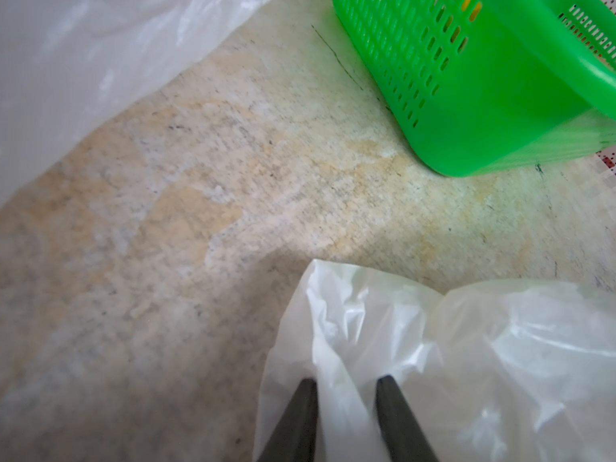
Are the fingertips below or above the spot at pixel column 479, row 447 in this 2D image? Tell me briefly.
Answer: The fingertips appear above the spot at pixel column 479, row 447 in the 2D image.
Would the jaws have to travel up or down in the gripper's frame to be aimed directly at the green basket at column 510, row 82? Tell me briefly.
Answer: It's up in the gripper's frame.
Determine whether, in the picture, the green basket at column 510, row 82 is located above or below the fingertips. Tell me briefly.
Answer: In the picture, the green basket at column 510, row 82 is above the fingertips.
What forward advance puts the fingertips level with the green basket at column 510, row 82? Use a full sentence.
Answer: The axial distance from the jaws to the green basket at column 510, row 82 is 0.080 metres.
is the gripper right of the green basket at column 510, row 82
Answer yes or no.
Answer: no
